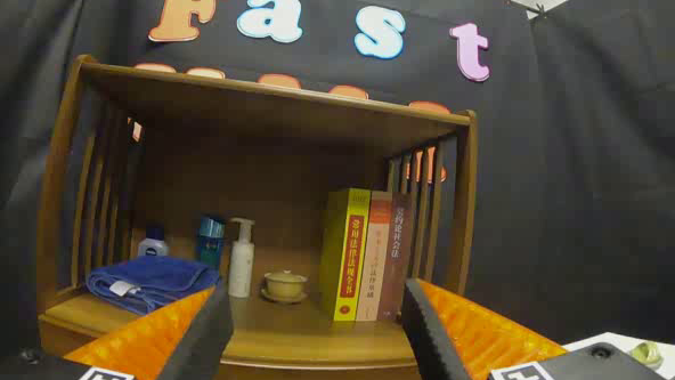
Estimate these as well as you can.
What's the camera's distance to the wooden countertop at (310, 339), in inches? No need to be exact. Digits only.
21
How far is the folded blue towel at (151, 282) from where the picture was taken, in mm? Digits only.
515
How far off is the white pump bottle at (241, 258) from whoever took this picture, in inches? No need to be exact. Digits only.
29
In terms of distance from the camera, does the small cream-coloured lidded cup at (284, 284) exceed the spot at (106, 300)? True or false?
True.
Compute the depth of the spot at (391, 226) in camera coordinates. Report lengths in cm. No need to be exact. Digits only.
67
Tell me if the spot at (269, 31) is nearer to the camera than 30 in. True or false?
False.
